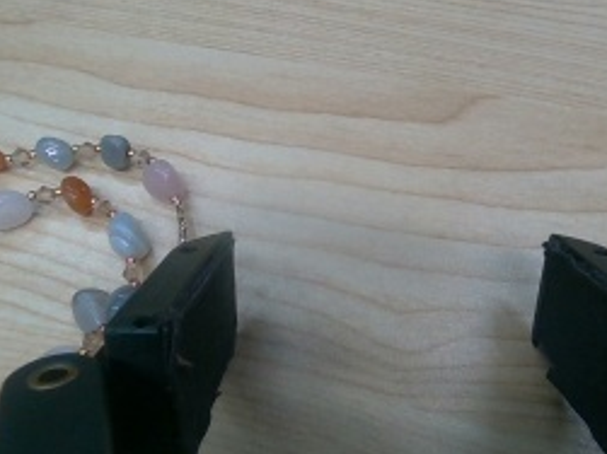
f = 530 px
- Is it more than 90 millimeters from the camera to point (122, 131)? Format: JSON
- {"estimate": true}
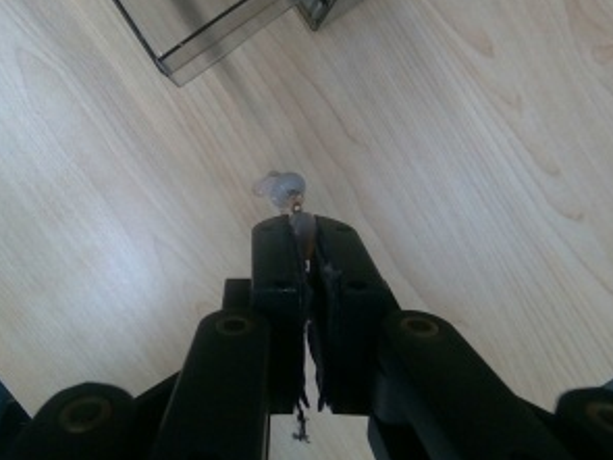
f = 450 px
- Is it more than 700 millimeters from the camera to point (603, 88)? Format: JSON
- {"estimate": false}
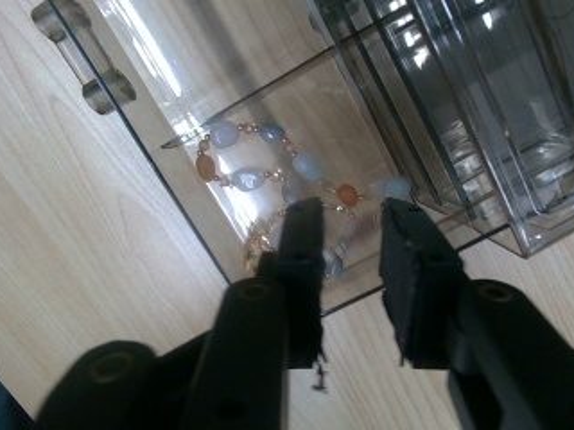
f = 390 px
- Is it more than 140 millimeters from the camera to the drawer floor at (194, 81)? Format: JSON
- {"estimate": true}
